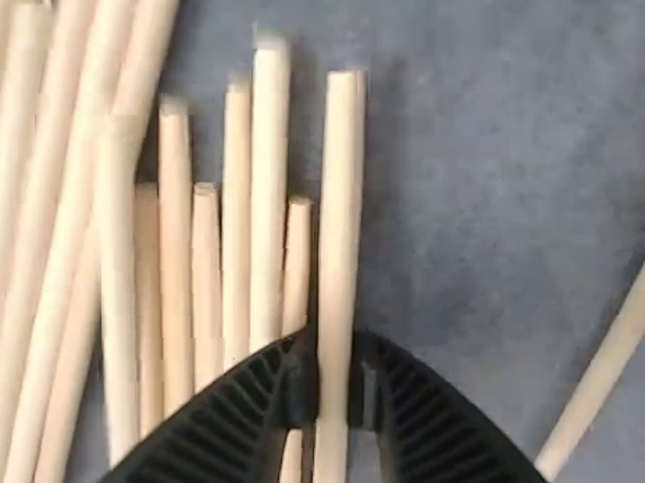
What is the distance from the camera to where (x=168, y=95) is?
110 millimetres

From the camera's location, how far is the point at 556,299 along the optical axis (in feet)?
0.392

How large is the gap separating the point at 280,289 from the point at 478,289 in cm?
3.9

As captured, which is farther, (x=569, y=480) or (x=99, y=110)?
(x=569, y=480)

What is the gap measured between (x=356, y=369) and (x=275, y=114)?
48mm

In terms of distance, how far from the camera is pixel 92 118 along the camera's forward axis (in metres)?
0.110

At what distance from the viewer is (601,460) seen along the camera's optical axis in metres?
0.134

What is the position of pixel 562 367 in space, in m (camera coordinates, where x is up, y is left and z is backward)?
(-0.026, -0.049, -0.125)

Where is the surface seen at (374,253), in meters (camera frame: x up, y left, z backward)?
(-0.002, -0.010, -0.119)

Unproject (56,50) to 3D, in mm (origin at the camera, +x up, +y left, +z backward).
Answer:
(31, 43, -107)

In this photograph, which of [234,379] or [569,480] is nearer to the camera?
[234,379]

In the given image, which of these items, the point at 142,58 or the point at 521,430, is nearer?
the point at 142,58

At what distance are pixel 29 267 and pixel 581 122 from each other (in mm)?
103

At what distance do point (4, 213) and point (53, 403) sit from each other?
0.133 ft

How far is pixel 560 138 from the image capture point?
0.108 metres

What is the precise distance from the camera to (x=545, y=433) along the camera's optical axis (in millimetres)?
132

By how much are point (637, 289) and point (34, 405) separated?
0.402 feet

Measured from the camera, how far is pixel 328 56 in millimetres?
105

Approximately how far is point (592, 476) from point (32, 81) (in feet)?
0.449

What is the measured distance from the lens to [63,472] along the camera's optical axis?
142 millimetres

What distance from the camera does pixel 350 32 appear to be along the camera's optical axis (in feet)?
0.340
